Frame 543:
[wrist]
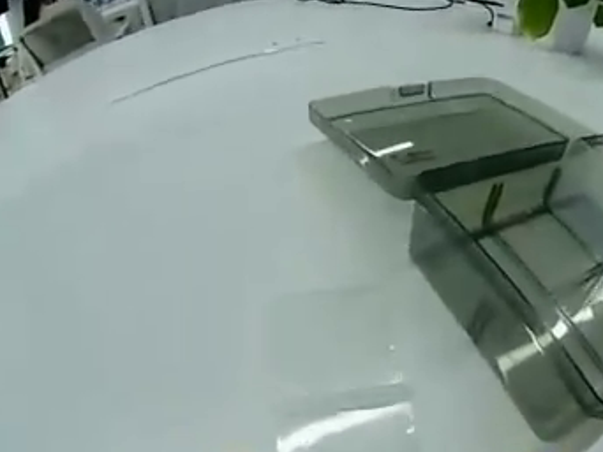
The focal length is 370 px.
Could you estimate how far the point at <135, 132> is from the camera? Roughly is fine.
0.32 meters.
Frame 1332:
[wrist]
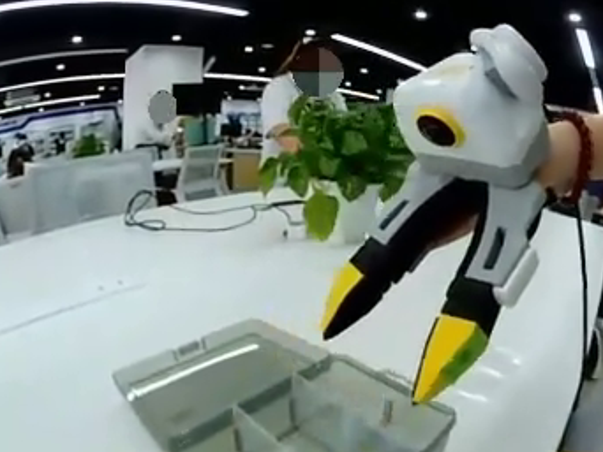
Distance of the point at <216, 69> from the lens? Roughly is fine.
5.60 meters.
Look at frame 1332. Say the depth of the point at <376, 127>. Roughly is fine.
0.68 meters.
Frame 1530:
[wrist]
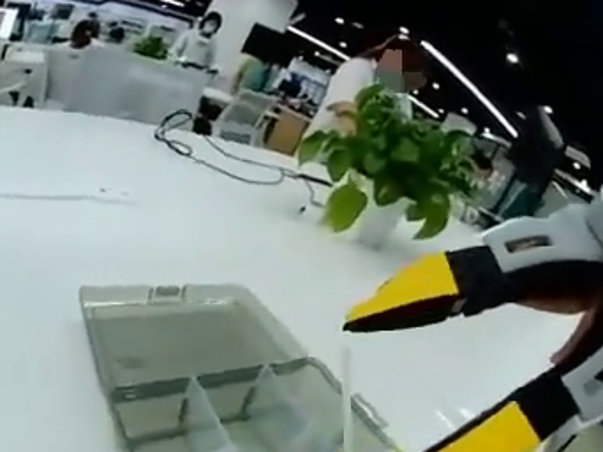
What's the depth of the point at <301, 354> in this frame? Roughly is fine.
0.28 meters.
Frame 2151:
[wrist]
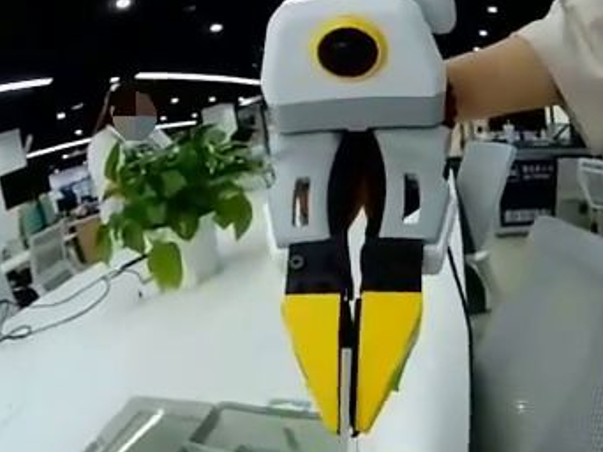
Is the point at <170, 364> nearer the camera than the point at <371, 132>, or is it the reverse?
The point at <371, 132>.
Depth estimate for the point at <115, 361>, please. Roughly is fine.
0.46 meters.
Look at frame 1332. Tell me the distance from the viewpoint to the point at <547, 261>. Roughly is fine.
0.71 meters.
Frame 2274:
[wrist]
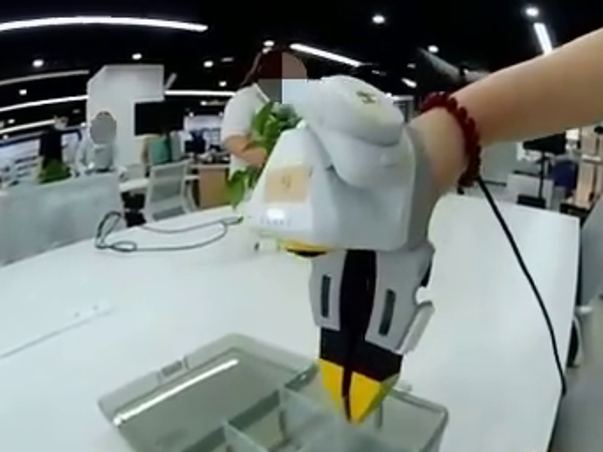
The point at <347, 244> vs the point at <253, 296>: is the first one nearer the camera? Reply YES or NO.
YES.
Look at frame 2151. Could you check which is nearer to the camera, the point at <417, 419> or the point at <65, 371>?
The point at <417, 419>.
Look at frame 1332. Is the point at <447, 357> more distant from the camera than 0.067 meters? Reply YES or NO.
YES.
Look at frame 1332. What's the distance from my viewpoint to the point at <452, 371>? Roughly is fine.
0.16 meters.
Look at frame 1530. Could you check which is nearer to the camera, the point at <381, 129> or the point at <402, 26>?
The point at <381, 129>.
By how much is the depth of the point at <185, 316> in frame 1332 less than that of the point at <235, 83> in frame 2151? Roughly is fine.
5.33 meters.
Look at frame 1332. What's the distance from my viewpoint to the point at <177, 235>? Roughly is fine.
0.82 meters.
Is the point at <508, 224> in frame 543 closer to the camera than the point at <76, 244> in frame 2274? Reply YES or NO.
YES.
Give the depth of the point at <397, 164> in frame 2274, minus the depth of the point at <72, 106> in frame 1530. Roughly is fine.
-0.79 meters.
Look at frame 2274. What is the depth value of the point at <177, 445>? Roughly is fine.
0.21 meters.
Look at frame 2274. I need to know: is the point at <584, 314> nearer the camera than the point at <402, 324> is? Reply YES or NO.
NO.
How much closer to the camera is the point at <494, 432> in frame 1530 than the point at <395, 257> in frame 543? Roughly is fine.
0.08 meters.
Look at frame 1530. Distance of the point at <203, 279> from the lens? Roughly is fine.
0.40 meters.
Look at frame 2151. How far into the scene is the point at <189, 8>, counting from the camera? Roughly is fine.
3.79 meters.
